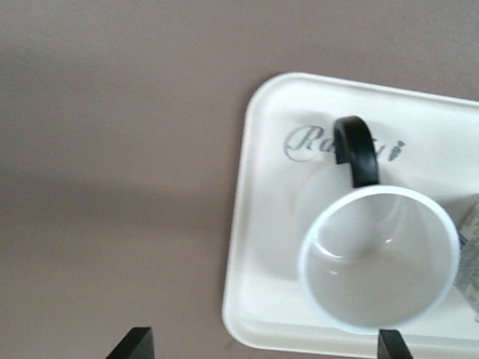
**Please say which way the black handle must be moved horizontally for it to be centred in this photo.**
left

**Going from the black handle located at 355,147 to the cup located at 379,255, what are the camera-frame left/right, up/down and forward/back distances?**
right 1.3 inches, down 2.9 inches and forward 3.6 inches

